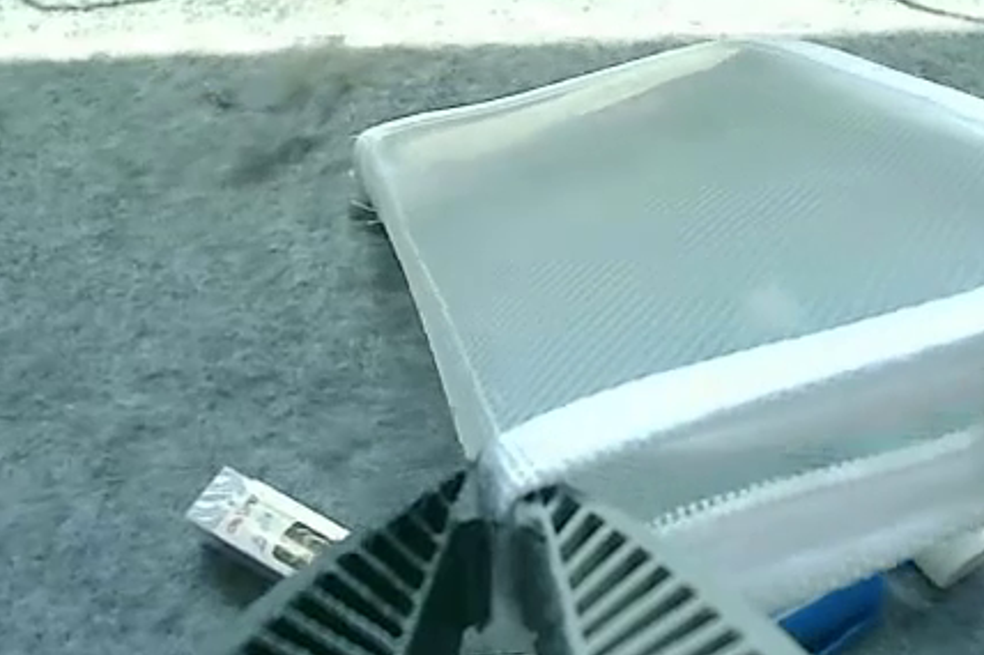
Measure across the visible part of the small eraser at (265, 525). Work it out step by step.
True size ≈ 1.7 cm
Endpoints: (246, 560), (283, 494)
Apparent size = √((283 − 246)² + (560 − 494)²) = 76 px
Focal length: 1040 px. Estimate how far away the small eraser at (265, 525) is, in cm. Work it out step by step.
Distance from the camera = focal length × true size / apparent size = 1040 × 1.7 / 76 = 23.3 cm
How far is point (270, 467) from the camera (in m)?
0.275
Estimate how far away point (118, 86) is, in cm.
36.2
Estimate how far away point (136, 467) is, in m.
0.277
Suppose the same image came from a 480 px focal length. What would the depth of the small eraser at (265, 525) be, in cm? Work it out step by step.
Distance from the camera = focal length × true size / apparent size = 480 × 1.7 / 76 = 10.7 cm
